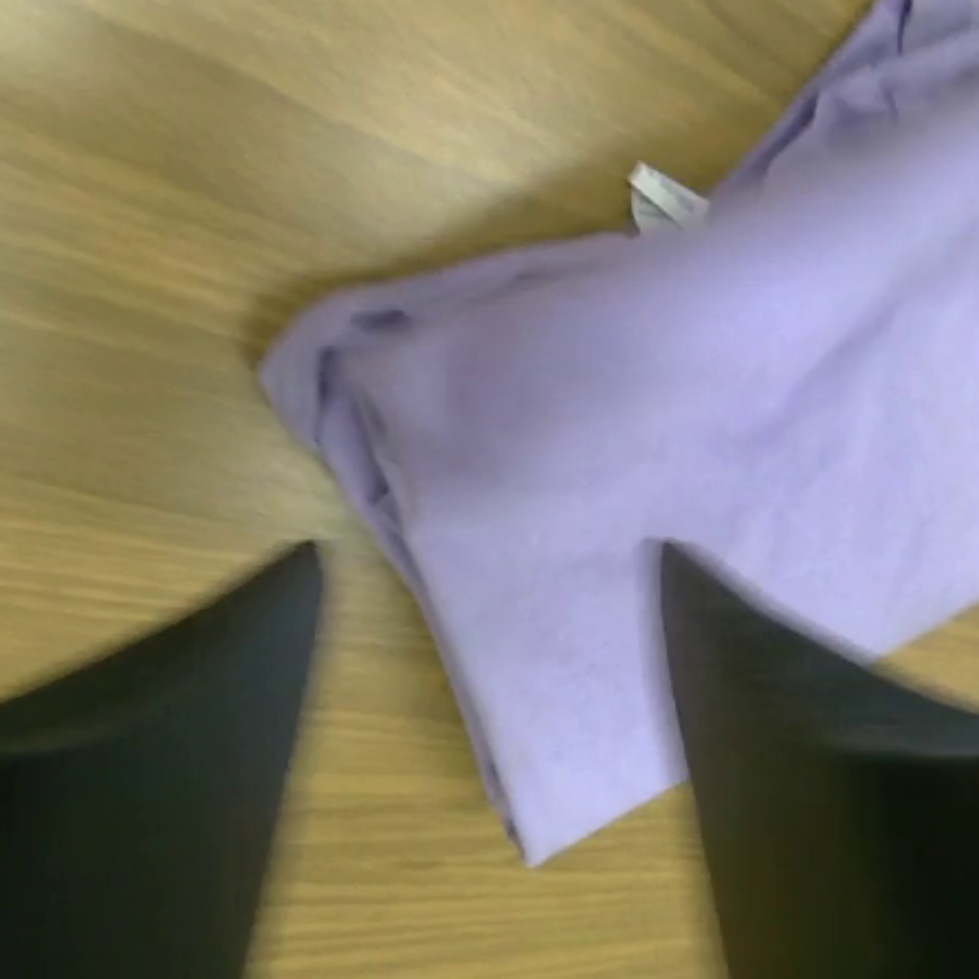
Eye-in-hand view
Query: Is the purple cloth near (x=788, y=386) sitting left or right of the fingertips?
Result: right
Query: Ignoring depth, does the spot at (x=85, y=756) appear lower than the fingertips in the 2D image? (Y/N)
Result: Y
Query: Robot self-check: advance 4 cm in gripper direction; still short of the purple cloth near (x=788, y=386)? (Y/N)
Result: Y
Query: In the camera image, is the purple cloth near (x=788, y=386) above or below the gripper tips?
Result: above
